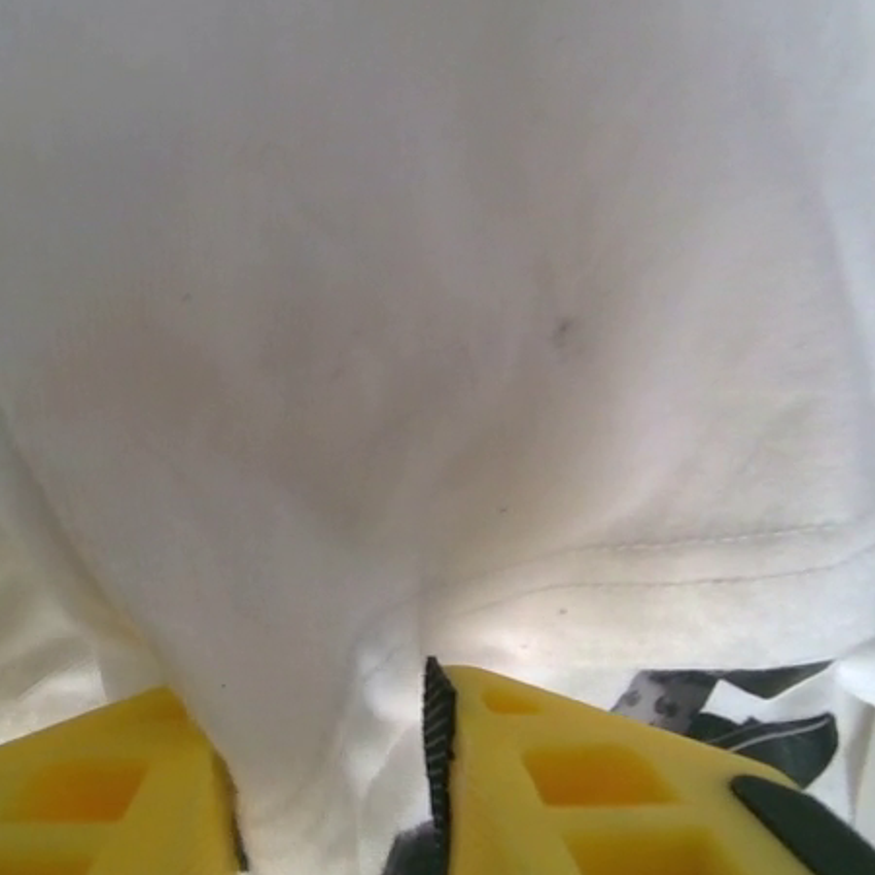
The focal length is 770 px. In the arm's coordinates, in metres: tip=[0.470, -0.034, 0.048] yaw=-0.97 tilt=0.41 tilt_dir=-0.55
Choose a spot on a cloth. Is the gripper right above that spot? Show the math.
Cloth: at (368, 314)
Going straight down, the gripper lands at: (340, 703)
Error right in the image ≈ 0.000 m
Error up in the image ≈ 0.050 m
Image right, in the arm's axes = (cos(yaw), sin(yaw)) = (cos(-0.97), sin(-0.97)) = (0.565, -0.825)
Image up, in the arm's axes = (-sin(yaw), cos(yaw)) = (0.825, 0.565)
Move = error right × image right + error up × image up = 0.000 × (0.565, -0.825) + 0.050 × (0.825, 0.565) = (0.041, 0.028) m
Target = tip + move = (0.470, -0.034) + (0.041, 0.028) = (0.511, -0.006) m
Length of the move = √(0.041² + 0.028²) = 0.050 m
Lined up (within 0.02 m)? 0.050 ≥ 0.02, so no
